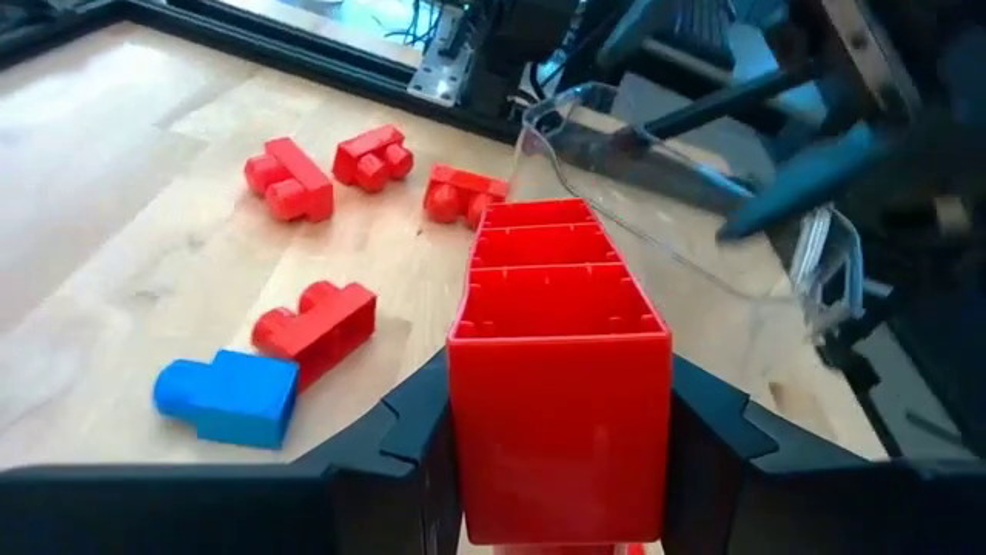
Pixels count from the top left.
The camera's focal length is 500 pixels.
1. With the gripper opened to 2 cm, will the long red block at pixel 285,178 fit between the fingers?
[A] Yes
[B] No
B
2. Determine the length of the long red block at pixel 285,178.
[A] 3.1 cm
[B] 0.7 cm
[C] 1.5 cm
[D] 6.3 cm
D
3. Which is the far one, the long red block at pixel 285,178 or the blue block at pixel 231,395?
[A] the blue block
[B] the long red block
B
